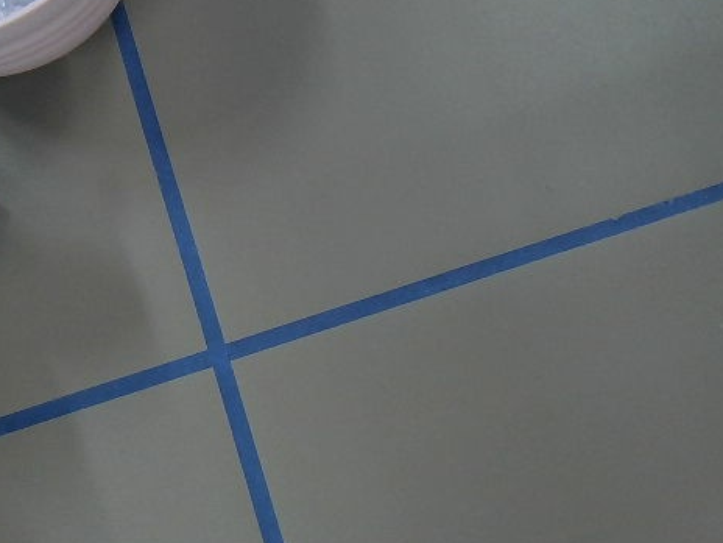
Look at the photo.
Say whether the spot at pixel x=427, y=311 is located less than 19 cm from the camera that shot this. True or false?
false

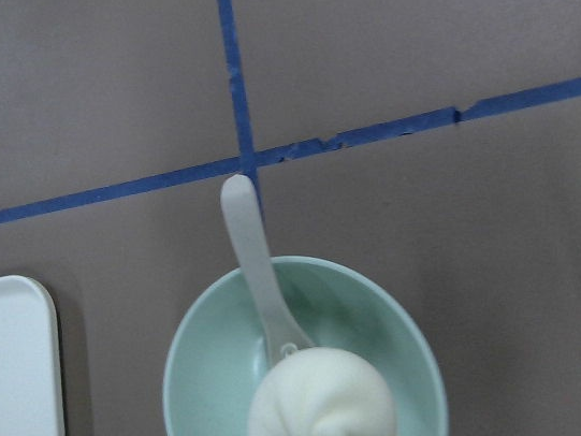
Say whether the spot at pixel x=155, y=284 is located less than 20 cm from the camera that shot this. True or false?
false

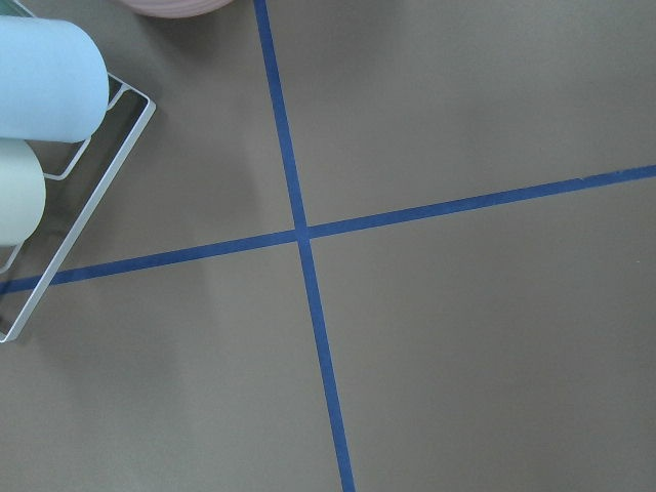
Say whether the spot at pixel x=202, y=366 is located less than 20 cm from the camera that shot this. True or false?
false

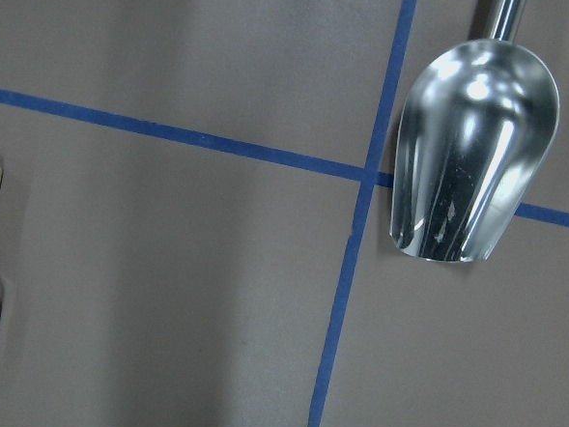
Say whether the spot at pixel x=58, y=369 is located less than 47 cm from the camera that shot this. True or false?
true

